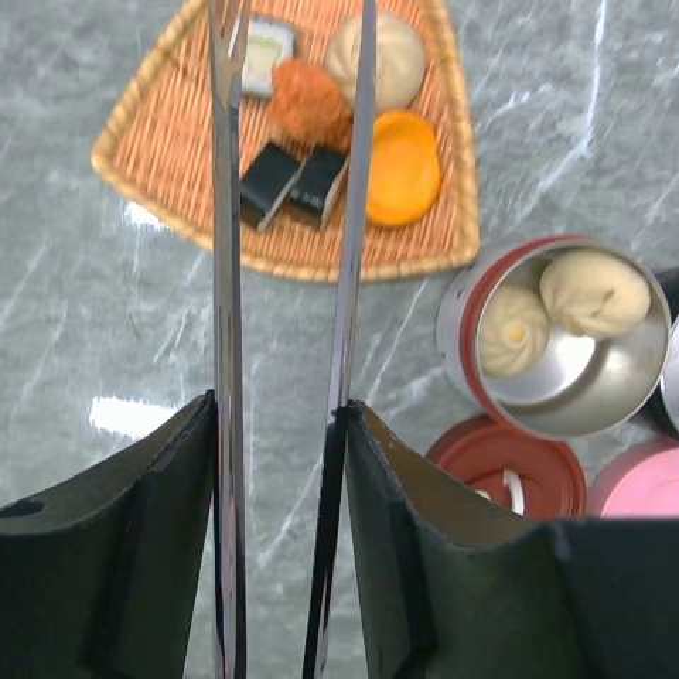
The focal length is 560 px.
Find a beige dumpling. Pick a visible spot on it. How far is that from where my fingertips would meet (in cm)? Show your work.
Where the fingertips would meet: at (281, 409), depth ≈ 14.9 cm
Beige dumpling: at (596, 296), depth ≈ 29.3 cm
Ahead = object depth - fingertip depth = 29.3 - 14.9 = 14.4 cm
Right of the fingertips ≈ 16.2 cm
Down from the fingertips ≈ -4.3 cm
Straight-line distance = √(ahead² + right² + down²) = √(14.4² + 16.2² + (-4.3)²) = 22.1 cm
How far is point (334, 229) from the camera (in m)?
0.351
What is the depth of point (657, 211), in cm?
37.1
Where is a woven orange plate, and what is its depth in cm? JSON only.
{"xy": [153, 147], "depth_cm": 32.8}
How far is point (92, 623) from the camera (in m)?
0.064
